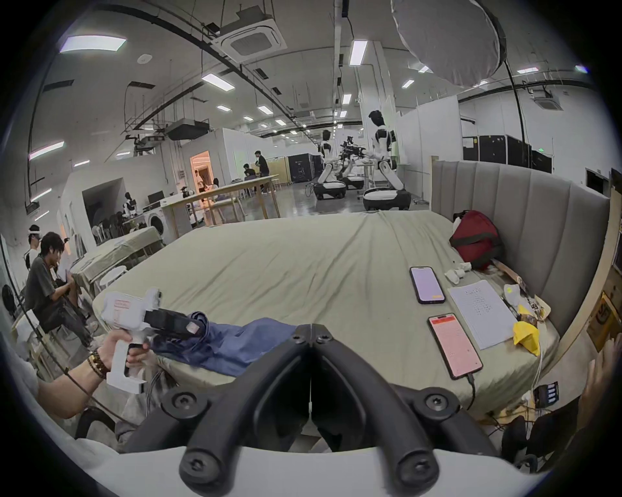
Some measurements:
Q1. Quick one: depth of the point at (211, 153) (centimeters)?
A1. 605.3 centimeters

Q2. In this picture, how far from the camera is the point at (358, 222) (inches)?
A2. 40.1 inches

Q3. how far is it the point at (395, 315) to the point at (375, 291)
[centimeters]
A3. 9.9 centimeters

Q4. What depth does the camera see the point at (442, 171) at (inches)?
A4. 32.9 inches

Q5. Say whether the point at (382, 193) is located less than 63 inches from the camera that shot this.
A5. no

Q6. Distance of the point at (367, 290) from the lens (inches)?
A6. 19.1 inches

